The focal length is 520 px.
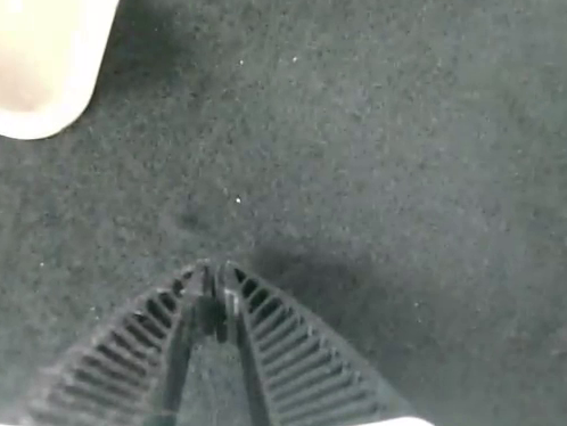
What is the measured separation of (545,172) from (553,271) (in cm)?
3.0

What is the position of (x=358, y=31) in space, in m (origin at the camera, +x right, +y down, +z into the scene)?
(0.024, -0.059, 0.170)

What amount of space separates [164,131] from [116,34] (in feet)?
0.119

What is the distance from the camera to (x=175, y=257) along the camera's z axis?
0.519 ft

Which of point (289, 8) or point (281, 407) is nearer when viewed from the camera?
point (281, 407)

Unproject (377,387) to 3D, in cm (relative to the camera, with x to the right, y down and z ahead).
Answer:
(1.6, 3.1, 9.4)

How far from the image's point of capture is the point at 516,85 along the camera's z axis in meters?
0.170

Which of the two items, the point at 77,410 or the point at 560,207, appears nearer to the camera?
the point at 77,410

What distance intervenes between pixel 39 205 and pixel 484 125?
142 mm

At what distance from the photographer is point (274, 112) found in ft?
0.543

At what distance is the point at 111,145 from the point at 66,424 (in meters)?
0.100

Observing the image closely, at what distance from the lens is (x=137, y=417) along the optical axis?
83 mm

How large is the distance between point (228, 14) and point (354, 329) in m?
0.108

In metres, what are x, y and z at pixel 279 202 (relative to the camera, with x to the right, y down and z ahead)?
(-0.001, -0.003, 0.162)

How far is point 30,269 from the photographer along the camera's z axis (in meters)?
0.155

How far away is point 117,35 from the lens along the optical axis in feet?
0.543

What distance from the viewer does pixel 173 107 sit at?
16.4cm

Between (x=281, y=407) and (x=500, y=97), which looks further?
(x=500, y=97)

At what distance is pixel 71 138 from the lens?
0.528 ft

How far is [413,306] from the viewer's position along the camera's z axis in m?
0.160

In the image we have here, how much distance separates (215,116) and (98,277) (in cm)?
6.2
